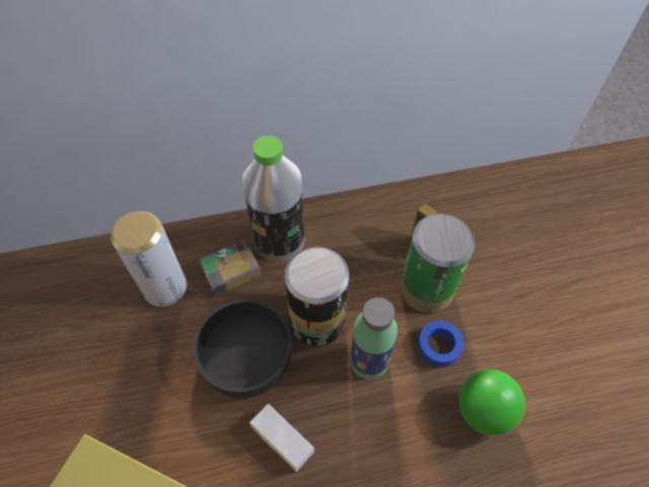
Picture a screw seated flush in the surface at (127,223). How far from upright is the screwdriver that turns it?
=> About 1°.
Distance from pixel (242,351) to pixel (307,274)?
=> About 143 mm.
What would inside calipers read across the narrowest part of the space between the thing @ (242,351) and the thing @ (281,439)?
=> About 16 mm.
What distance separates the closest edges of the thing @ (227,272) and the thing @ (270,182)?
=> About 9 mm.
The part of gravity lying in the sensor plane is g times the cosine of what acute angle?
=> About 58°.
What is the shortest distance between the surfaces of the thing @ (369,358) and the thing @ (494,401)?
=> About 81 mm.
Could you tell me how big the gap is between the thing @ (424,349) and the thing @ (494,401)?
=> About 29 mm.
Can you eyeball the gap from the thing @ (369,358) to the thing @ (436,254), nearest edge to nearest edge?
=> About 63 mm.
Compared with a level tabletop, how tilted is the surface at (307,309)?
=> About 90°.
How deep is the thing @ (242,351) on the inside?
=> About 28 mm.
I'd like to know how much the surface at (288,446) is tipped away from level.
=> About 0°.
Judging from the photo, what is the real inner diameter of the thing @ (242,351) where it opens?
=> About 101 mm.
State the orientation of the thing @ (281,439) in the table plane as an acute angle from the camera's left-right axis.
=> About 42°.
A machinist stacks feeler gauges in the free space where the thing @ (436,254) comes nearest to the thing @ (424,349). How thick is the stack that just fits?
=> About 17 mm.
